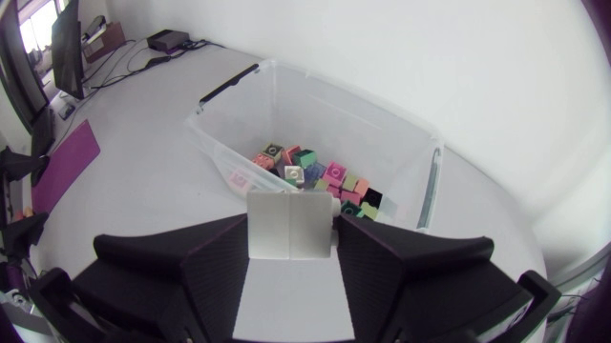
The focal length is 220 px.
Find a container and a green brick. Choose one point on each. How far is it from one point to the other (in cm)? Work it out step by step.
Container: pixel (279, 105), depth ≈ 35.7 cm
Green brick: pixel (304, 157), depth ≈ 36.3 cm
Gap in the image plane ≈ 9.8 cm
Depth gap = 36.3 - 35.7 = 0.6 cm
Total distance = √(gap in the image plane² + depth gap²) = √(9.8² + 0.6²) = 9.8 cm
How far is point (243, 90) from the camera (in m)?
0.289
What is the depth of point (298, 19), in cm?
50.3
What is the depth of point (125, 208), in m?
0.322
